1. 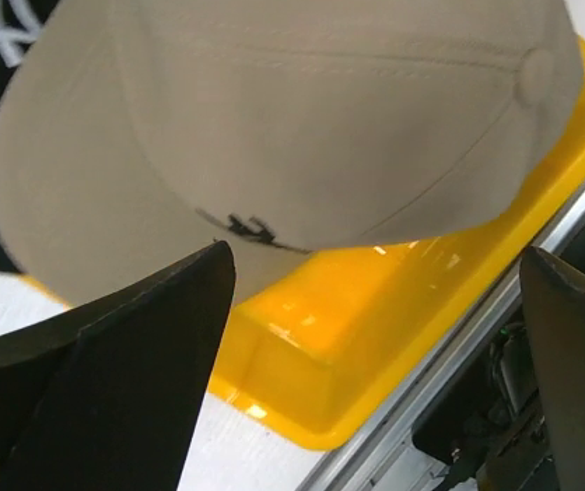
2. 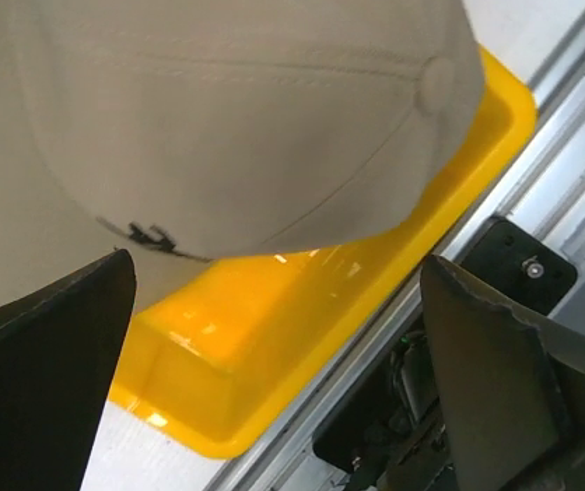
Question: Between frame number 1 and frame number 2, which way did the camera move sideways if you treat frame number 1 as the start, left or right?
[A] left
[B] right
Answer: [B] right

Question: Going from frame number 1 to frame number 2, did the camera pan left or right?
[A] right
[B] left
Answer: [A] right

